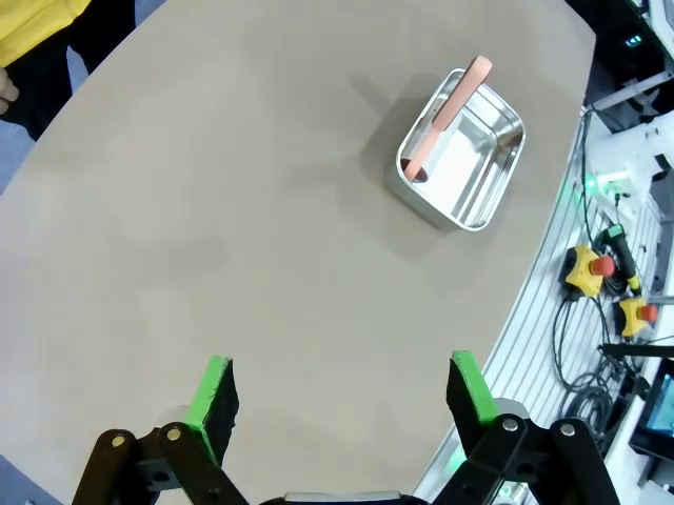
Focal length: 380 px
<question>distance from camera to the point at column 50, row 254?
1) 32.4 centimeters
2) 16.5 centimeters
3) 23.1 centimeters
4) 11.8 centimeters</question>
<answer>1</answer>
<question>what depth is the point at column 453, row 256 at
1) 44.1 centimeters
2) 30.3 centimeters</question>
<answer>1</answer>
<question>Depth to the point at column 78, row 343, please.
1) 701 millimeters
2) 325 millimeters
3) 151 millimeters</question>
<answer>2</answer>
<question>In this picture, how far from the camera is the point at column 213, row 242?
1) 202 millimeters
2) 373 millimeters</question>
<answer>2</answer>
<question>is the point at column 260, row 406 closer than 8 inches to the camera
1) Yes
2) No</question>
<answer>2</answer>
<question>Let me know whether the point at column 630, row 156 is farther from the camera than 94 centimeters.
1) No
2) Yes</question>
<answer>1</answer>
